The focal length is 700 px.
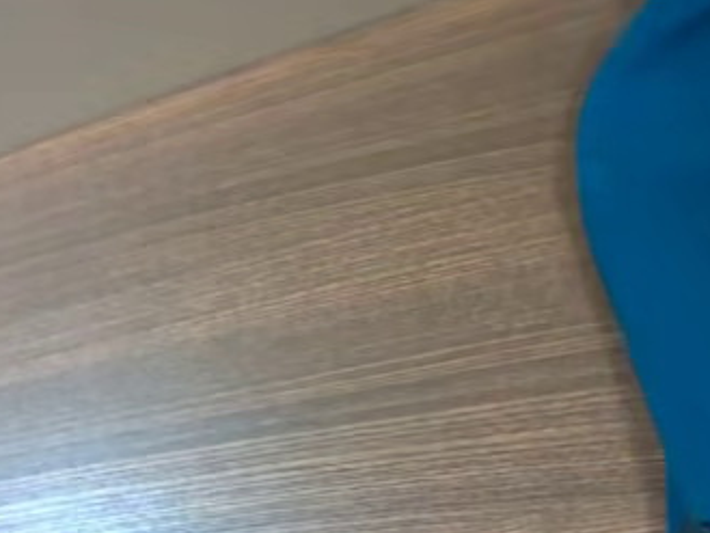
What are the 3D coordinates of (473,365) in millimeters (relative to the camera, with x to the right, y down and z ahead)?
(48, 40, 284)

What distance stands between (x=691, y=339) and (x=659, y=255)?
0.04 metres

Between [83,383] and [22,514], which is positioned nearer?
[22,514]

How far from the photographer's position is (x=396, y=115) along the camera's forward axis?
365mm

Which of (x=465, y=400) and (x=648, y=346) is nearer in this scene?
(x=648, y=346)

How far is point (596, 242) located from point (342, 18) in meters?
0.21

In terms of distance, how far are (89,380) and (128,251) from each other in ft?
0.25

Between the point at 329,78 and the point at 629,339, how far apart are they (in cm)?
22.5

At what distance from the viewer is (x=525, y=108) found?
1.112ft

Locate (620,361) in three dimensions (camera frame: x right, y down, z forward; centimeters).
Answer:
(10.1, 3.6, 26.4)

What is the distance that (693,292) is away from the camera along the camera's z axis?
25.0cm

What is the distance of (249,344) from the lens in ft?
1.07

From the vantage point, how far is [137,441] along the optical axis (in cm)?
31.9

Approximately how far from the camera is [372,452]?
0.917ft

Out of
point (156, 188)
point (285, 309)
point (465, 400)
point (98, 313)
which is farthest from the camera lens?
point (156, 188)

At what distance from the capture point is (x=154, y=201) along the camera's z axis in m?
0.40

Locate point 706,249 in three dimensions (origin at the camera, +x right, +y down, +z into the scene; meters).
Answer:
(0.128, -0.006, 0.255)

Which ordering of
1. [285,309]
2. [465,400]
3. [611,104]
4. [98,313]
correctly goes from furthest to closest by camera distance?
1. [98,313]
2. [285,309]
3. [611,104]
4. [465,400]

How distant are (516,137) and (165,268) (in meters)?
0.19

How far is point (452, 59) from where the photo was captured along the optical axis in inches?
14.63

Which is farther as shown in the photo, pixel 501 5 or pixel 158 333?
pixel 501 5

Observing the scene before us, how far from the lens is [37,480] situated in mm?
327

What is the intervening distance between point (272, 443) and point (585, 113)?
0.20 m
